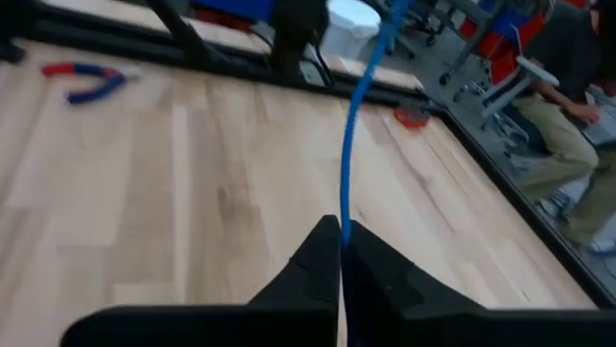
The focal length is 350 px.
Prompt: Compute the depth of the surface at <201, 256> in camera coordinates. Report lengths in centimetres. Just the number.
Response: 30.8

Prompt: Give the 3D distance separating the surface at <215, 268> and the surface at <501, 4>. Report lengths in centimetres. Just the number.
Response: 352.9

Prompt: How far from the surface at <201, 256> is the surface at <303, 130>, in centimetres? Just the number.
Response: 26.1

